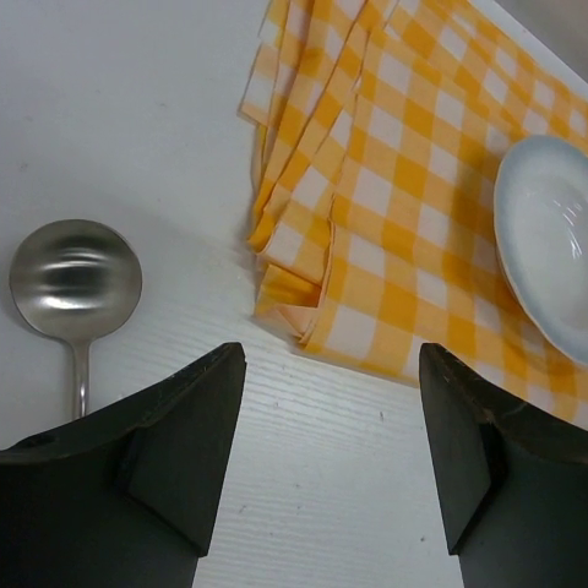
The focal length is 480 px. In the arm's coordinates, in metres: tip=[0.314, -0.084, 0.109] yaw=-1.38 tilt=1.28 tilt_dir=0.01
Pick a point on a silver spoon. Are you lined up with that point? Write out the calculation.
Silver spoon: at (75, 281)
Spot straight below the gripper: (234, 395)
Gap right in the image ≈ -0.075 m
Gap up in the image ≈ 0.037 m
Image right, in the arm's axes = (cos(yaw), sin(yaw)) = (cos(-1.38), sin(-1.38)) = (0.190, -0.982)
Image up, in the arm's axes = (-sin(yaw), cos(yaw)) = (0.982, 0.190)
Move = gap right × image right + gap up × image up = -0.075 × (0.190, -0.982) + 0.037 × (0.982, 0.190) = (0.022, 0.081) m
Target = tip + move = (0.314, -0.084) + (0.022, 0.081) = (0.336, -0.003) m
Distance to move = √(0.022² + 0.081²) = 0.084 m
Lined up (within 0.02 m)? 0.084 ≥ 0.02, so no
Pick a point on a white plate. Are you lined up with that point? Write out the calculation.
White plate: at (570, 254)
Spot straight below the gripper: (234, 395)
Gap right in the image ≈ 0.264 m
Gap up in the image ≈ 0.130 m
Image right, in the arm's axes = (cos(yaw), sin(yaw)) = (cos(-1.38), sin(-1.38)) = (0.190, -0.982)
Image up, in the arm's axes = (-sin(yaw), cos(yaw)) = (0.982, 0.190)
Move = gap right × image right + gap up × image up = 0.264 × (0.190, -0.982) + 0.130 × (0.982, 0.190) = (0.178, -0.235) m
Target = tip + move = (0.314, -0.084) + (0.178, -0.235) = (0.492, -0.319) m
Distance to move = √(0.178² + (-0.235)²) = 0.295 m
Lined up (within 0.02 m)? 0.295 ≥ 0.02, so no
